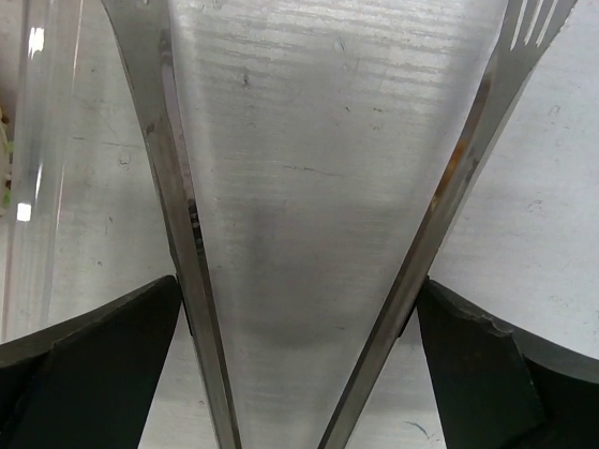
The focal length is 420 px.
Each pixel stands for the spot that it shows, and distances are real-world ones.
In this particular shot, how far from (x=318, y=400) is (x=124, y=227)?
0.325 ft

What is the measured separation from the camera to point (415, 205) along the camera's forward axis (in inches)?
5.44

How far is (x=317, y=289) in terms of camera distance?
150 mm

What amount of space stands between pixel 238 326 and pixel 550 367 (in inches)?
4.29

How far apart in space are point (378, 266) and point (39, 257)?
0.121 meters

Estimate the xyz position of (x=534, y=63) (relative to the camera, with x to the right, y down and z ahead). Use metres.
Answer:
(0.069, -0.048, 0.123)

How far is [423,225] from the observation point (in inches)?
5.52

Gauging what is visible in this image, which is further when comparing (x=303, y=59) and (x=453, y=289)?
(x=453, y=289)

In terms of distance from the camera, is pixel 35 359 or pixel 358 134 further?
pixel 358 134

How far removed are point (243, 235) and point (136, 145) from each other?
0.147ft

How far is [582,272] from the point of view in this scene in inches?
5.61

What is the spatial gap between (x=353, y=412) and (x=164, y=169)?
118 mm

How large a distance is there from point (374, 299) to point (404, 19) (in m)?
0.091

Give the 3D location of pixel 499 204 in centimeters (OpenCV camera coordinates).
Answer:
(6.6, -0.7, 13.7)

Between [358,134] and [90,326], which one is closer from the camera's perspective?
[90,326]

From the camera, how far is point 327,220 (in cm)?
14.1

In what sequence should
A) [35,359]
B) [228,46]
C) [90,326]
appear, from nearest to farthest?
1. [35,359]
2. [90,326]
3. [228,46]

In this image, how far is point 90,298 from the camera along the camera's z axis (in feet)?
0.511

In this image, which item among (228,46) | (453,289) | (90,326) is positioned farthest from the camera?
(453,289)

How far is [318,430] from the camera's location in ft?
0.559

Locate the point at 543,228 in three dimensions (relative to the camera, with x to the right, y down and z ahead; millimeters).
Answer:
(83, 1, 138)

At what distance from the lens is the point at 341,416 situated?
0.549 ft

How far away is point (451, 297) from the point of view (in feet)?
0.408
